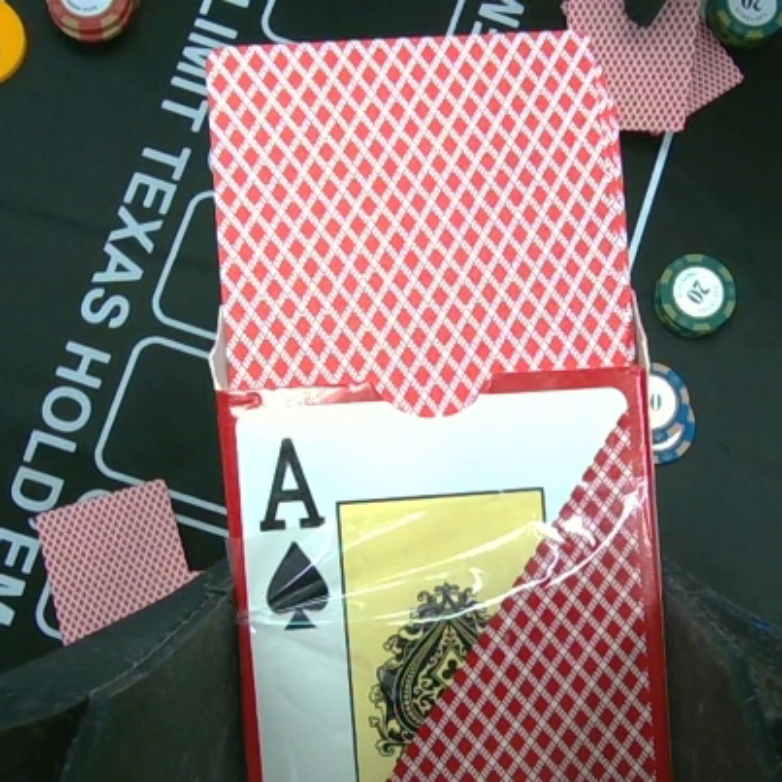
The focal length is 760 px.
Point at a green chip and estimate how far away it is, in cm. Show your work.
Location: (695, 299)
Edges: (695, 255), (695, 336)
Size in the image = 336 - 255 = 81 px
Actual size ~ 4.2 cm
Distance = focal length * actual size / size in the image = 760 * 4.2 / 81 = 39.4 cm
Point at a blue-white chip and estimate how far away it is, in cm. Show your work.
Location: (672, 423)
Edges: (668, 368), (676, 459)
Size in the image = sqrt((676 - 668)**2 + (459 - 368)**2) = 91 px
Actual size ~ 4.5 cm
Distance = focal length * actual size / size in the image = 760 * 4.5 / 91 = 37.6 cm
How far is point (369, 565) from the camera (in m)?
0.11
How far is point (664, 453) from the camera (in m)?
0.38
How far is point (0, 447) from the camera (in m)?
0.36
